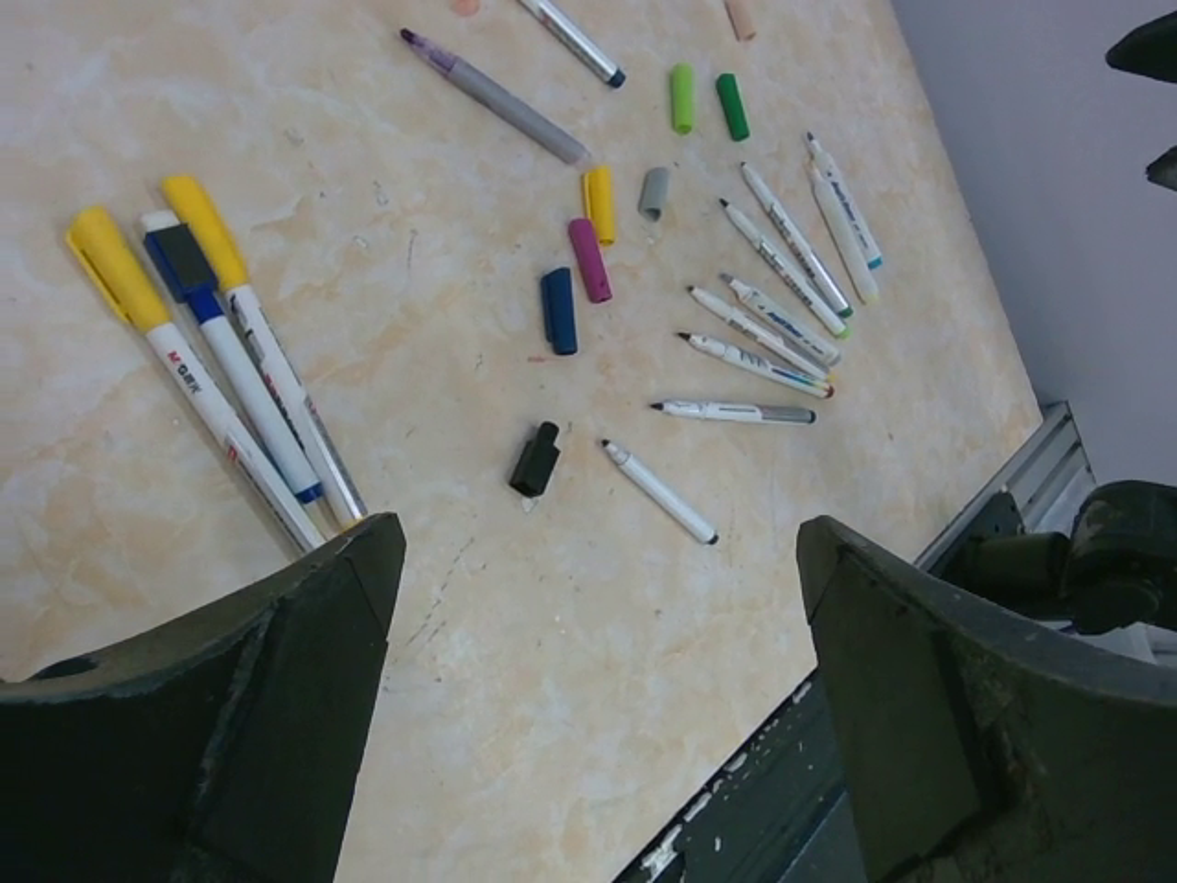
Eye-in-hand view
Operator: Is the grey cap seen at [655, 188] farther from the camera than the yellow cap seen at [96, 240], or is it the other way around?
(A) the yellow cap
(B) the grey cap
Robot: B
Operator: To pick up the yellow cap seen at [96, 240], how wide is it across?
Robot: 0.6 inches
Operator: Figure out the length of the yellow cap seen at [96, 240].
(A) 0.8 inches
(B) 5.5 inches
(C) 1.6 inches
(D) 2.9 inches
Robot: C
